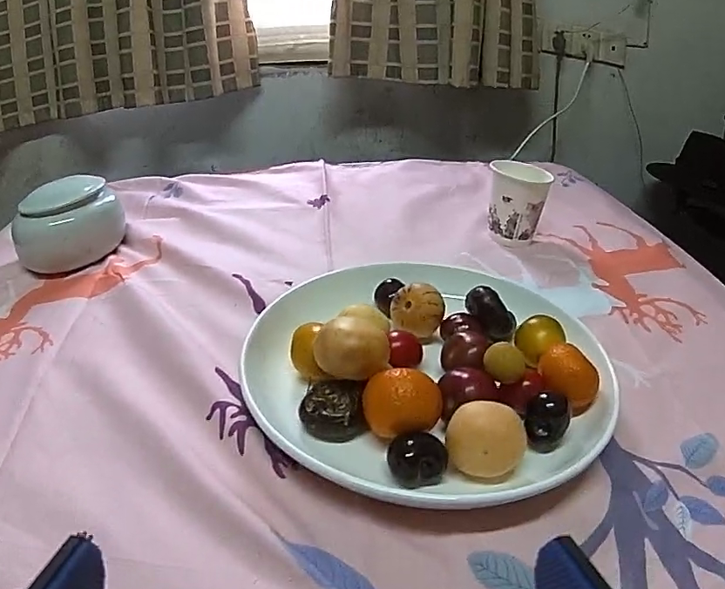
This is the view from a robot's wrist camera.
How far is pixel (79, 299) beyond pixel (635, 359) as seen from the camera? Give it in meters.
0.08 m

I'd like the distance from the camera to pixel (648, 102). Give it in meters.
1.28 m

Estimate how far pixel (599, 222) lies from pixel (635, 359) in the physical scene. Give it in meters.
0.28 m

Range to pixel (369, 87)? Give it in meters.
1.20 m

